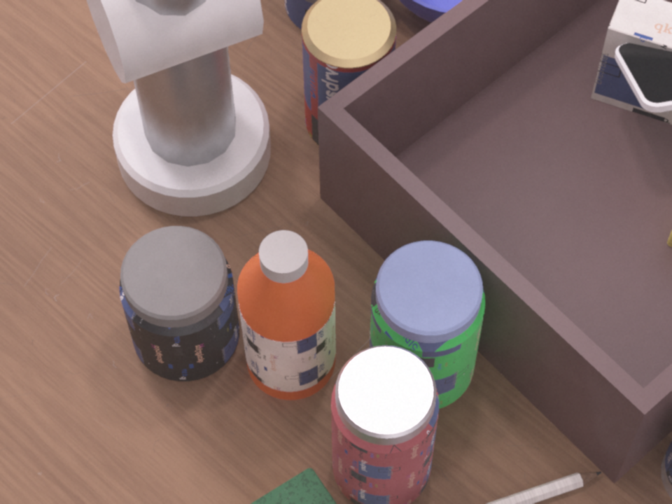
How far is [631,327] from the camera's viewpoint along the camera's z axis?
1.094 metres

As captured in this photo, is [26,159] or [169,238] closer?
[169,238]

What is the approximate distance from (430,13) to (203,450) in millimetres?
375

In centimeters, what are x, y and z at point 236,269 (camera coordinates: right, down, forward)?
(-7.2, 1.3, 112.1)

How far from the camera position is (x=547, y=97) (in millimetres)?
1188

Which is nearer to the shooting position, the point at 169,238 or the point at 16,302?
the point at 169,238

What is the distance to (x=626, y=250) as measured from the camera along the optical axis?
3.685ft

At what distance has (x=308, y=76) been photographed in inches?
43.35

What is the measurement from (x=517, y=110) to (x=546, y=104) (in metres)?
0.023

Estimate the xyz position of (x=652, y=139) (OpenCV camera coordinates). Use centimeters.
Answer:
(24.0, -8.5, 116.9)

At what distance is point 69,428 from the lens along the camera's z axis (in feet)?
3.485

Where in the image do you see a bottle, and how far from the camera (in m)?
(288,318), 0.970 m

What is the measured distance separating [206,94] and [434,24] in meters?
0.167

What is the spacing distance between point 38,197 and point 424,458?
0.372 m

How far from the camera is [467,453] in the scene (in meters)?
1.052

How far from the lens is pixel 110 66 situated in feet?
3.962

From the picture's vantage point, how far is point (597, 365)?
952 mm

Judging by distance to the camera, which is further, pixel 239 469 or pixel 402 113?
pixel 402 113
